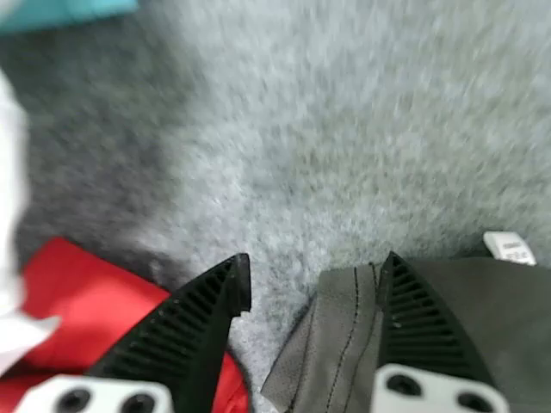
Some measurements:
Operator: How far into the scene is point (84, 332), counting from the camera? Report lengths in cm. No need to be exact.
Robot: Around 14 centimetres.
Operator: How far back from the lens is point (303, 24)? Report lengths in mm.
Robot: 130 millimetres.
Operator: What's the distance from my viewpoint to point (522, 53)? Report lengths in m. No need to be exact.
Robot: Roughly 0.13 metres.
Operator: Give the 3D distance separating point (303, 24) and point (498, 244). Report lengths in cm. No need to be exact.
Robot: It comes to 10 centimetres.
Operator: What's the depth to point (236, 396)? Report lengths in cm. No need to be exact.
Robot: Depth: 16 centimetres.
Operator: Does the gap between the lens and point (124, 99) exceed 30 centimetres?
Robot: No
